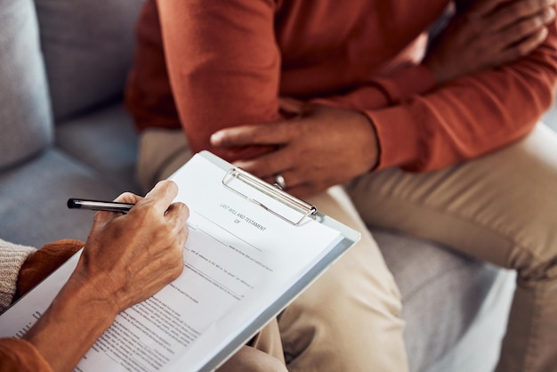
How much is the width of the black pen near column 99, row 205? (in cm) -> 1 centimeter, roughly.
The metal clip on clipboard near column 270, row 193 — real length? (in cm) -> It's about 11 centimeters long.
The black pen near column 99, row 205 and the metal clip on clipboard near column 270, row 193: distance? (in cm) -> roughly 20 centimeters
